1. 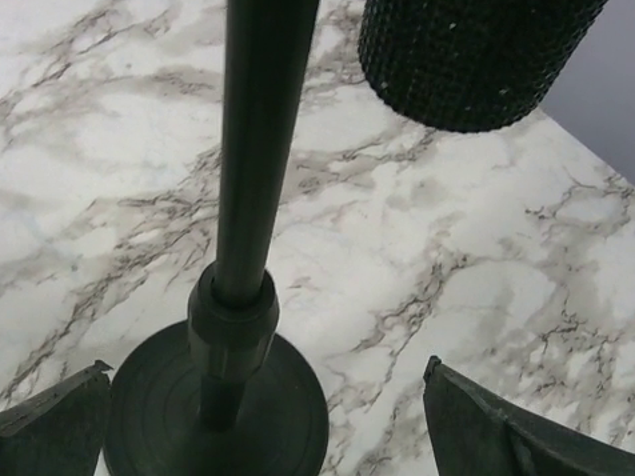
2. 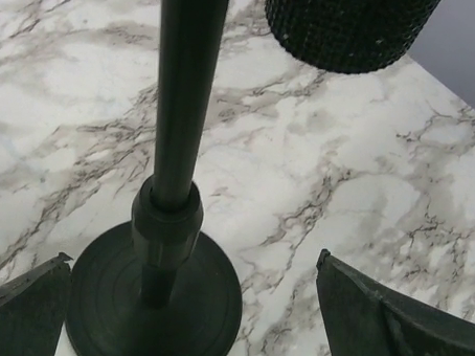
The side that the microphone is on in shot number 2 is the right.
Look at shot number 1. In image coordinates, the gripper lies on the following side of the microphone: left.
